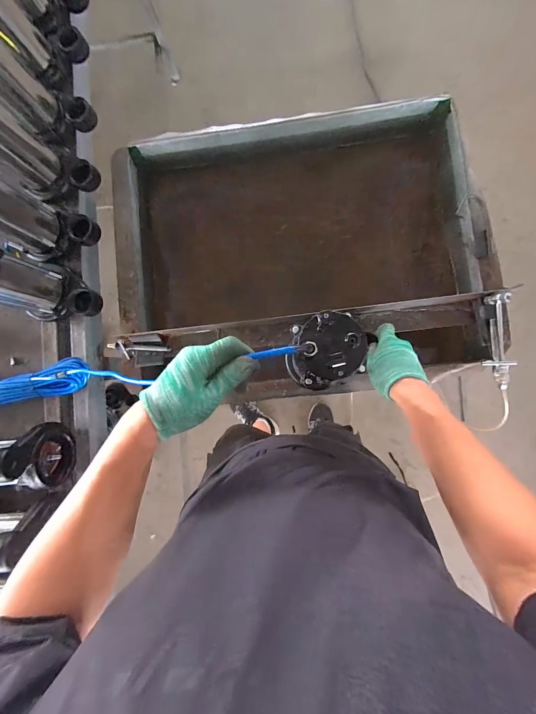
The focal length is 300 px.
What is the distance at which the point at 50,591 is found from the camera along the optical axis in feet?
0.917

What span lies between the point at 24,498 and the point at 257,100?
5.004 feet

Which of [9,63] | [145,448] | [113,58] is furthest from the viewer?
[113,58]

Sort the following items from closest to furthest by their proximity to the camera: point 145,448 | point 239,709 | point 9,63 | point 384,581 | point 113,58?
point 239,709 < point 384,581 < point 145,448 < point 9,63 < point 113,58

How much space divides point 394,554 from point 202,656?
149mm

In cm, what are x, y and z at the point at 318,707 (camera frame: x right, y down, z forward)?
(2.3, 16.2, 14.1)

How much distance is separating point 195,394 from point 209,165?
2.231ft

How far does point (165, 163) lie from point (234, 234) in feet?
0.739

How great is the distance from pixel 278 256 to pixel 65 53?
65.8 centimetres

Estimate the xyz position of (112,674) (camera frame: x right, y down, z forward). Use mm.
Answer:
(-86, 176, 169)

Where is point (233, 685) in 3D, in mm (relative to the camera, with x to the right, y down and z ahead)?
(-17, 167, 154)

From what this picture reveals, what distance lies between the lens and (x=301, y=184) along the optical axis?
0.776m

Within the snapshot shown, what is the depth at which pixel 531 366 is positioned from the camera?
1.617 meters

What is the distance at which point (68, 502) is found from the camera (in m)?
0.317

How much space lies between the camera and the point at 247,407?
1352 mm

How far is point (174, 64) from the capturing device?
58.71 inches

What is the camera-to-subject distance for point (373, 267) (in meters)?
0.807

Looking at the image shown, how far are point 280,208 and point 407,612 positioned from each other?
0.830 metres

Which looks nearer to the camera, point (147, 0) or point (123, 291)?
point (123, 291)

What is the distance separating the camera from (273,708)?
14.3 centimetres

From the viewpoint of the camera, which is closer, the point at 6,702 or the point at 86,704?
the point at 86,704

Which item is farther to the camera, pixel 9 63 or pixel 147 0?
pixel 147 0

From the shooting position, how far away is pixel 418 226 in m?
0.754
